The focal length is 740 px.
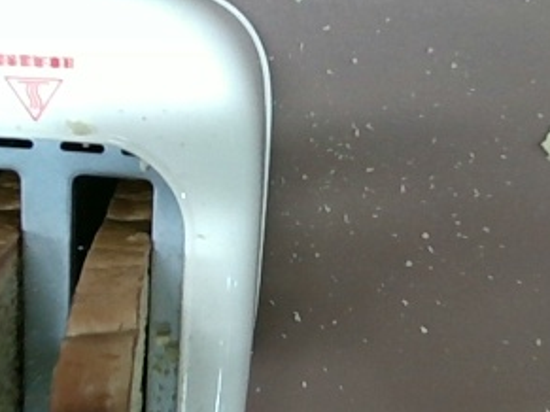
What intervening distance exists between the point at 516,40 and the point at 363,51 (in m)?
0.078

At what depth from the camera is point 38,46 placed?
21.1 cm

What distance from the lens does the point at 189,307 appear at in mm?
231

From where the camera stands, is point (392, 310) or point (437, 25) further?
point (392, 310)

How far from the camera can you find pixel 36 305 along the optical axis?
0.236 metres

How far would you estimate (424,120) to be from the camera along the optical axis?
381 mm

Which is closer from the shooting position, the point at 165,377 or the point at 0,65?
the point at 0,65

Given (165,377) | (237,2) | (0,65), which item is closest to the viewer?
(0,65)

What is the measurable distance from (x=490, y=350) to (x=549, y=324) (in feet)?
0.115

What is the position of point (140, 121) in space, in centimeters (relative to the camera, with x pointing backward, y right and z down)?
(-21.8, -4.0, -2.5)

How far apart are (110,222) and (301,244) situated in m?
0.173

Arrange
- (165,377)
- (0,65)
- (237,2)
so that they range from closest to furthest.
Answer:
(0,65)
(165,377)
(237,2)

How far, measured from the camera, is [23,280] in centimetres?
23.4

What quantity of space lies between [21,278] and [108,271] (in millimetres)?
44

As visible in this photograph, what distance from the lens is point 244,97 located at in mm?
230

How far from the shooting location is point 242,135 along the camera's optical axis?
9.03 inches

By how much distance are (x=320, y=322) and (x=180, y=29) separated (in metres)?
0.228

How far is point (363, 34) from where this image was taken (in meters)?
0.370

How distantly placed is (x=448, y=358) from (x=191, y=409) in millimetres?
214

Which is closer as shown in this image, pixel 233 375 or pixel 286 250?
pixel 233 375

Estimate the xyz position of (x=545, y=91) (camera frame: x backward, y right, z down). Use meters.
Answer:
(-0.378, 0.139, -0.059)

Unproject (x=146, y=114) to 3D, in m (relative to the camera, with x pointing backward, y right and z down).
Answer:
(-0.217, -0.038, -0.027)

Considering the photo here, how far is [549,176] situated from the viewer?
38.9 centimetres
